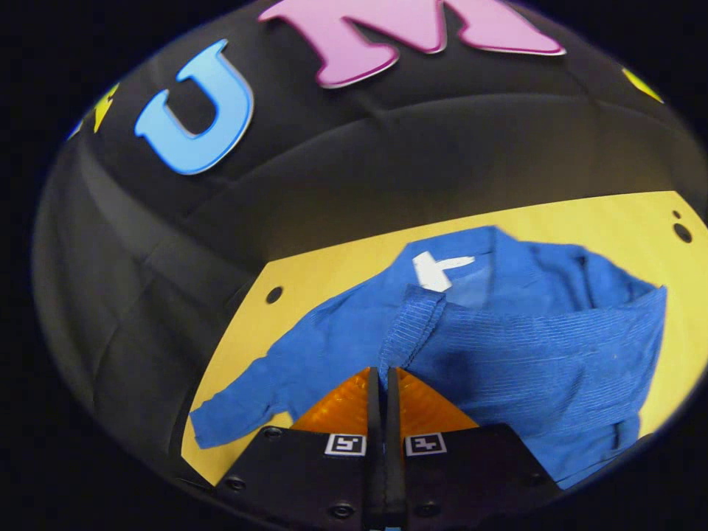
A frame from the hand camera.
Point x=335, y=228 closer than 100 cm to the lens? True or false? true
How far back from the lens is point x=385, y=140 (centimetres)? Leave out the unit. 32.5
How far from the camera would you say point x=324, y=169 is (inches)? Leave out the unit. 14.4
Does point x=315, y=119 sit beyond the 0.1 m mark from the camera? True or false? true
